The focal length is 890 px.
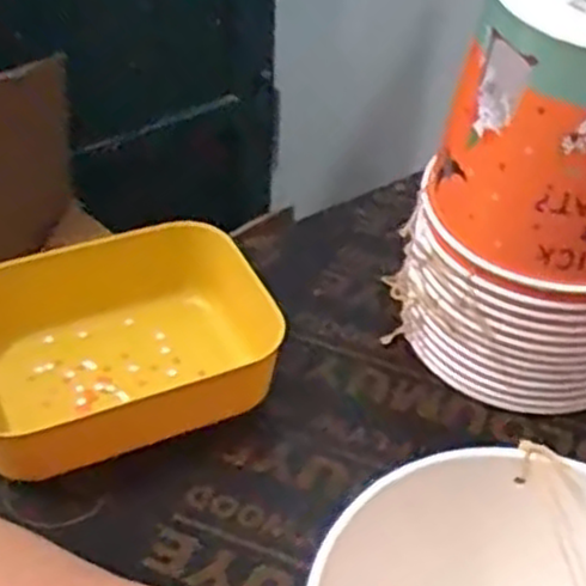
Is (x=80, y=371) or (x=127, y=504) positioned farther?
(x=80, y=371)

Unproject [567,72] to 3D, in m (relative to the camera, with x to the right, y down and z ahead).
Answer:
(0.134, -0.107, 0.440)

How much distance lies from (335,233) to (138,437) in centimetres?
25.4

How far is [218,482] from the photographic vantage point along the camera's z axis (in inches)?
20.38

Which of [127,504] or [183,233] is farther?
[183,233]

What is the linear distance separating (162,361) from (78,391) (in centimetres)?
5.7

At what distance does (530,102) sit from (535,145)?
0.076 ft

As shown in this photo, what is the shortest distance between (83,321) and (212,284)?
3.55 inches

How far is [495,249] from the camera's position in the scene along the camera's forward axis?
507mm

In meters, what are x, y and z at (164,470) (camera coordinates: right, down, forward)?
(-0.076, 0.105, 0.524)

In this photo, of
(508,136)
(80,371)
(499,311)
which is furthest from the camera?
(80,371)

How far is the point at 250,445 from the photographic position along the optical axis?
54.1 centimetres

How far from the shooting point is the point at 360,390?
58.2cm

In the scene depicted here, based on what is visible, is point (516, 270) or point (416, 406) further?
point (416, 406)

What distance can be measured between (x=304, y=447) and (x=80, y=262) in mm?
188

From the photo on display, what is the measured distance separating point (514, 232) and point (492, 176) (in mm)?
34

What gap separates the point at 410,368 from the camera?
0.597 m

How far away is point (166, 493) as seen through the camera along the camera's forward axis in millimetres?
511

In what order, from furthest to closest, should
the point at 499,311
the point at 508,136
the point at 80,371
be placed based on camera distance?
the point at 80,371, the point at 499,311, the point at 508,136

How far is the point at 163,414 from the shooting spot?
50.6cm

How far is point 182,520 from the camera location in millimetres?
495

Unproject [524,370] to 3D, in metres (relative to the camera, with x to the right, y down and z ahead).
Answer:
(0.143, 0.048, 0.548)

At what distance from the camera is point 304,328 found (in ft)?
2.039
